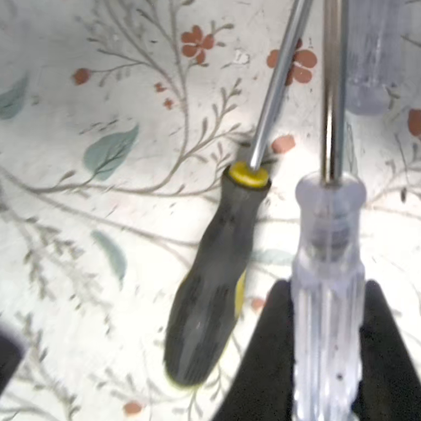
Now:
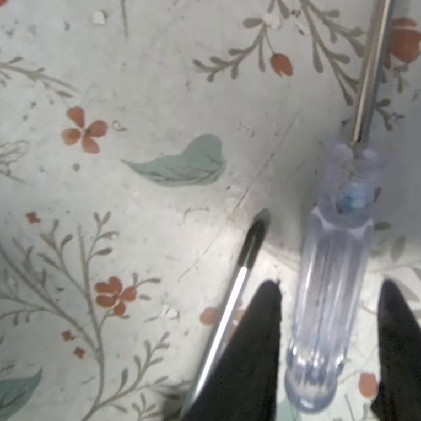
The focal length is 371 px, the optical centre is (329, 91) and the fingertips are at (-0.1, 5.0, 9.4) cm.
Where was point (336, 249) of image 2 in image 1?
out of view
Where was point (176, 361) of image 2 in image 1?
[247, 107]
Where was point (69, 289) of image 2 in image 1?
[161, 41]
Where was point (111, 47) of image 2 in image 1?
out of view
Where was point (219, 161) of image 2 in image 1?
out of view
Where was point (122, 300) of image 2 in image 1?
[203, 48]
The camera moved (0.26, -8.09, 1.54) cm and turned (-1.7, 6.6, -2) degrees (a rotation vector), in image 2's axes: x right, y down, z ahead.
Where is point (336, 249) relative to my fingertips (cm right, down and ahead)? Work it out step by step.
In image 1: out of view, so can't triangulate
Depth ≈ 10.0 cm
Right of the camera ≈ 0.2 cm
Down from the camera ≈ 4.0 cm
From the fingertips = (right, down, depth) − fingertips = (0.2, 4.0, 10.0) − (-0.1, 5.0, 9.4) = (0.3, -1.0, 0.6) cm
If I closed now, would that point be between the fingertips? maybe
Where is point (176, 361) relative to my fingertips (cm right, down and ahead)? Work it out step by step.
In image 1: (247, 107)
Lens distortion: small
Without the rotation = (247, 107) rotated by (1.7, -6.6, 2) degrees = (201, 93)
Disparity in y = 93 − 361 = -268 px
Pixels from centre = 93 − 91 = 2 px
Depth = (focal length × move down − pixels from centre × move ahead) / disparity = (371 × (-8.09) − 2 × 1.54) / (-268) = (-3001.39 − 3.08) / (-268) = -3004.47 / (-268) = 11.2 cm
Right of the camera ≈ -4.6 cm
Down from the camera ≈ 7.6 cm
From the fingertips = (right, down, depth) − fingertips = (-4.6, 7.6, 11.2) − (-0.1, 5.0, 9.4) = (-4.5, 2.6, 1.8) cm
If I closed now, would that point be between the fingertips? no
